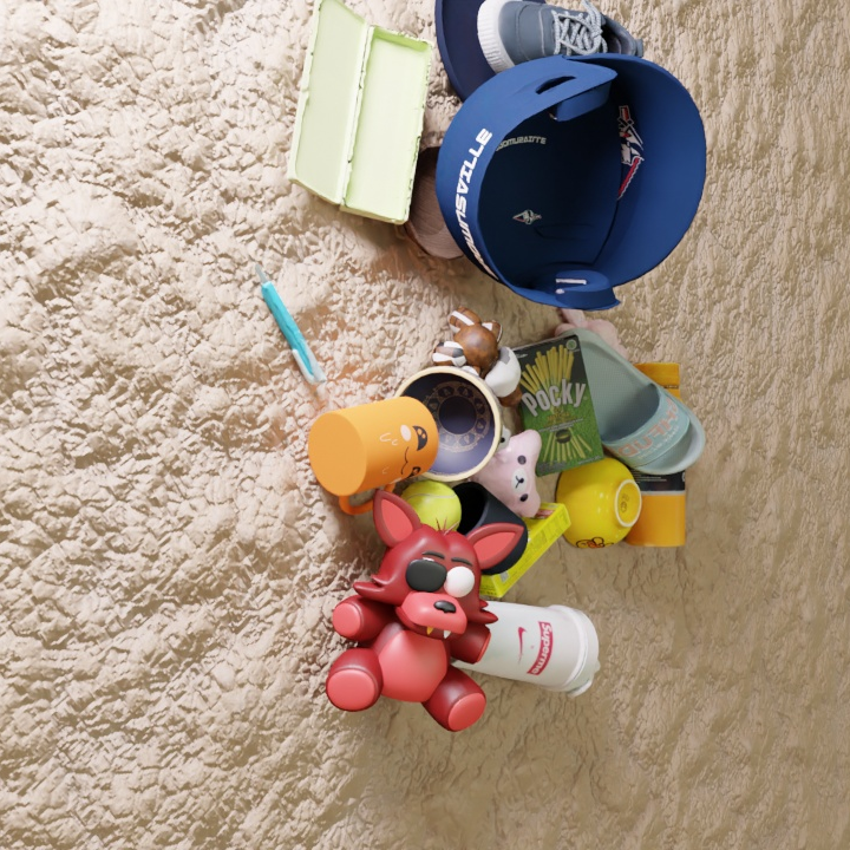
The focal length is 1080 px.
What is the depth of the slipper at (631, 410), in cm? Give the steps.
Edges: (558, 328), (703, 451)
Physical span across the view ≈ 22.4 cm
Span in pixels = √((703 - 558)² + (451 - 328)²) = 190 px
Distance from the camera = focal length × physical span / span in pixels = 1080 × 22.4 / 190 = 127.3 cm
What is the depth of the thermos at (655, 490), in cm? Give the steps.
Edges: (655, 362), (655, 547)
Physical span across the view ≈ 23.6 cm
Span in pixels = 547 - 362 = 185 px
Distance from the camera = focal length × physical span / span in pixels = 1080 × 23.6 / 185 = 137.8 cm
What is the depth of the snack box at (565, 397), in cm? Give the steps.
Edges: (541, 341), (570, 468)
Physical span across the view ≈ 14.7 cm
Span in pixels = √((570 - 541)² + (468 - 341)²) = 130 px
Distance from the camera = focal length × physical span / span in pixels = 1080 × 14.7 / 130 = 122.1 cm
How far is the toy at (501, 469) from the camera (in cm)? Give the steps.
Edges: (524, 430), (524, 518)
Physical span across the view ≈ 9.5 cm
Span in pixels = 518 - 430 = 88 px
Distance from the camera = focal length × physical span / span in pixels = 1080 × 9.5 / 88 = 116.6 cm
